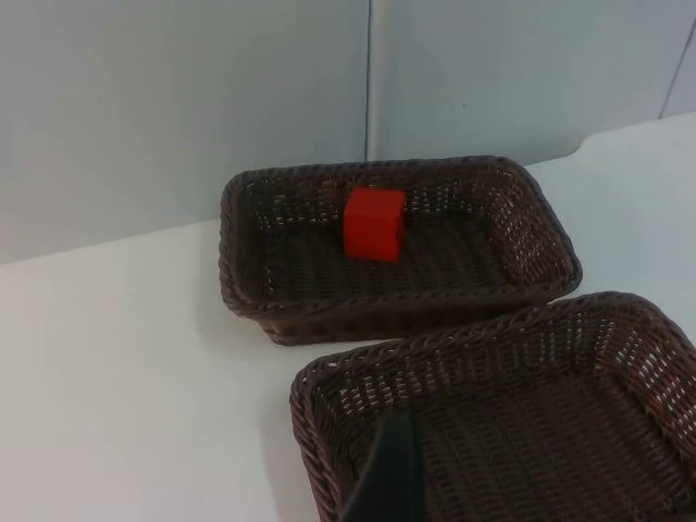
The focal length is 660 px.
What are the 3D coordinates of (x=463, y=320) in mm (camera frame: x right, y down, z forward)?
(91, 38, 541)

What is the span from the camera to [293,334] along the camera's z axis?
546 mm

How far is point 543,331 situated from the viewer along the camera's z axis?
20.26 inches

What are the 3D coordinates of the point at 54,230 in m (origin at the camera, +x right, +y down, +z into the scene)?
(-0.278, -0.040, 0.629)

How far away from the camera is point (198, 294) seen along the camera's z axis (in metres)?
0.613

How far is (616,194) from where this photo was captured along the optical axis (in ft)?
2.394

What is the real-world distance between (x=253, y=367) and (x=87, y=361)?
137mm

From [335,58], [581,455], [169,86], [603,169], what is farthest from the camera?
[603,169]

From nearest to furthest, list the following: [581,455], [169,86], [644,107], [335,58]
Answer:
[581,455] → [169,86] → [335,58] → [644,107]

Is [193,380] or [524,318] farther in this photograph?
[193,380]

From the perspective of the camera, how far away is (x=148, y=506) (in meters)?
0.465

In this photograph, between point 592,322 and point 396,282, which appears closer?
point 592,322

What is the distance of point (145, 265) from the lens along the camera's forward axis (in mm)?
638

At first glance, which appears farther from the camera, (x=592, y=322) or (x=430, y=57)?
(x=430, y=57)

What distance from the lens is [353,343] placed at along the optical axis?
56.6cm

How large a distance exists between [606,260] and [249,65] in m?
0.383

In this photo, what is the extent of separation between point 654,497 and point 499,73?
436 millimetres

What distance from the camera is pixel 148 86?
1.861ft

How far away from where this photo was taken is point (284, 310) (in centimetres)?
50.3

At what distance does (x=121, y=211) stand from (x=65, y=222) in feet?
0.164

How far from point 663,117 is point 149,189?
629 millimetres

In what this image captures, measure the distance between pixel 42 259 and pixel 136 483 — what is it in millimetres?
272

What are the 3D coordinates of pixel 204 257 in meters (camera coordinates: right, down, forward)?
(-0.143, -0.016, 0.648)
